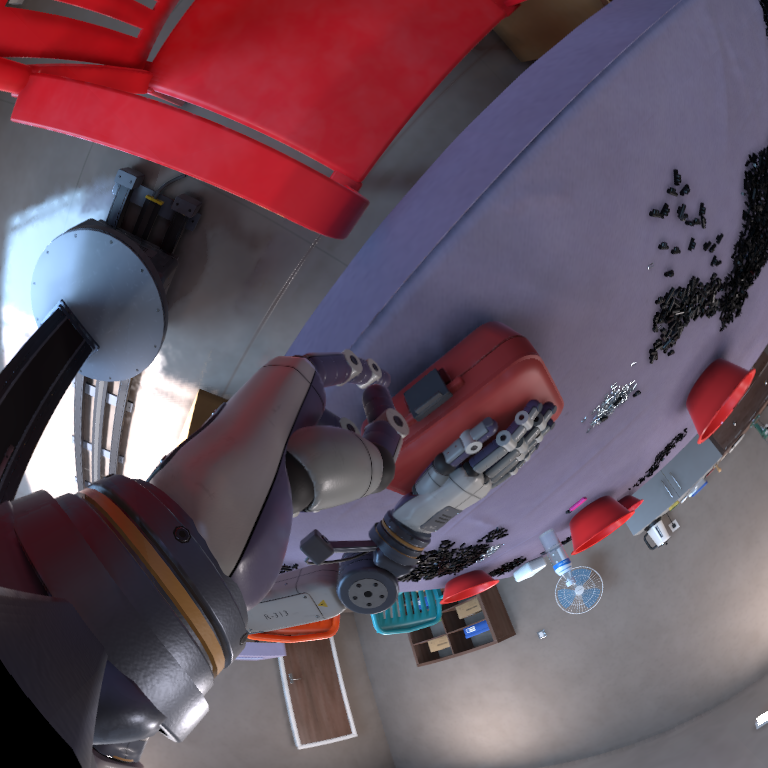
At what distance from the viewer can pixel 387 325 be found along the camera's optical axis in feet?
0.951

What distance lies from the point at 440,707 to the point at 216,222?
4954mm

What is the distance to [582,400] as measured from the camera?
1.509 feet

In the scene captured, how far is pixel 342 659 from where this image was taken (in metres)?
3.605

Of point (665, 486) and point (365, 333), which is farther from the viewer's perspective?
point (665, 486)

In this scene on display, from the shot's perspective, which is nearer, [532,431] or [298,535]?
[532,431]

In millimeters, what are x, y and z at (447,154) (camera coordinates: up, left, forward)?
(263, -73, 307)

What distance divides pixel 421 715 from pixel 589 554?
120.68 inches

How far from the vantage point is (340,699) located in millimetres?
2961

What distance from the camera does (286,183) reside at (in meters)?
0.276

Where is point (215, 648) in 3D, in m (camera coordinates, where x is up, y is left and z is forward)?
(-0.055, 0.035, 0.046)

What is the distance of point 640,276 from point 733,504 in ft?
10.117

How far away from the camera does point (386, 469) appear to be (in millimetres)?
129

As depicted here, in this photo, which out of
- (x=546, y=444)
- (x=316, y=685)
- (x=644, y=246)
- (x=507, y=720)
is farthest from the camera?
(x=316, y=685)

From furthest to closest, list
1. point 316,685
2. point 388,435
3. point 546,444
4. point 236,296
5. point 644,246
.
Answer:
point 316,685, point 236,296, point 546,444, point 644,246, point 388,435

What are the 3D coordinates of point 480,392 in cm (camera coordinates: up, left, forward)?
(-0.7, -8.3, 27.2)

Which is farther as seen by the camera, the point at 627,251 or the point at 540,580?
the point at 540,580

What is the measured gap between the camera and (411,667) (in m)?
3.195

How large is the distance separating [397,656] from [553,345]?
16.056 ft

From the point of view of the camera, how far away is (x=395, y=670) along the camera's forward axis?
3330mm

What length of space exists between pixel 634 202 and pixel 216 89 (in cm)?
58.8

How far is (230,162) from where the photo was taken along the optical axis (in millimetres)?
244

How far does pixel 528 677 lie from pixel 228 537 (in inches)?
155.44
